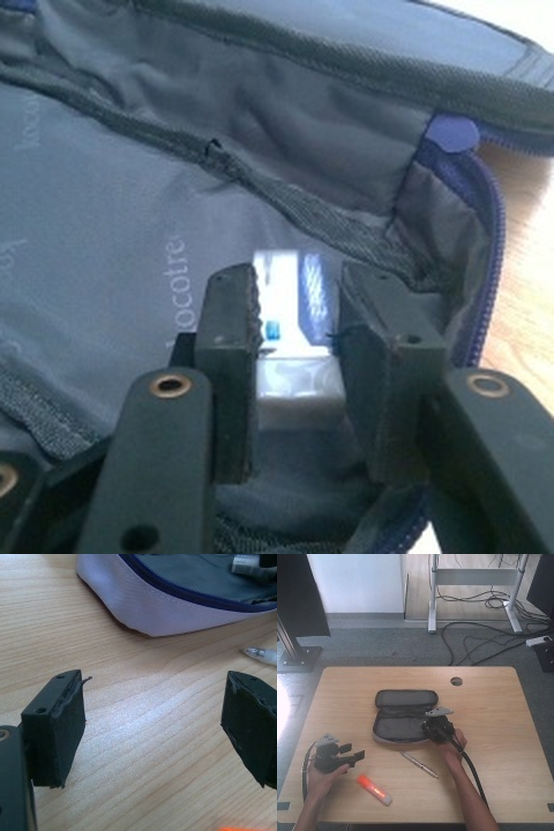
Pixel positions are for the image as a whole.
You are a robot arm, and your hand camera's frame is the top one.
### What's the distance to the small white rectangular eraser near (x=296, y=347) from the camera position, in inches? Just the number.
3.8

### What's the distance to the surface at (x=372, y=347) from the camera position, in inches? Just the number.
3.2

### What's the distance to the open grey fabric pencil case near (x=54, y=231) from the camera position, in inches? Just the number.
5.8

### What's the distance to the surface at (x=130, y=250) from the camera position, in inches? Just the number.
5.7

